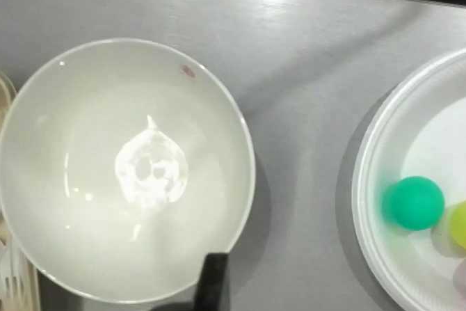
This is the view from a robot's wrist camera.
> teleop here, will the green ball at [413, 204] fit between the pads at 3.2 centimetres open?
No.
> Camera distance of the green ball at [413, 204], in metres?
0.368 metres.
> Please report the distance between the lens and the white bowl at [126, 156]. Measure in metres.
0.403 metres.
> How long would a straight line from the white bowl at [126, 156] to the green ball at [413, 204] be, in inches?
8.8 inches.
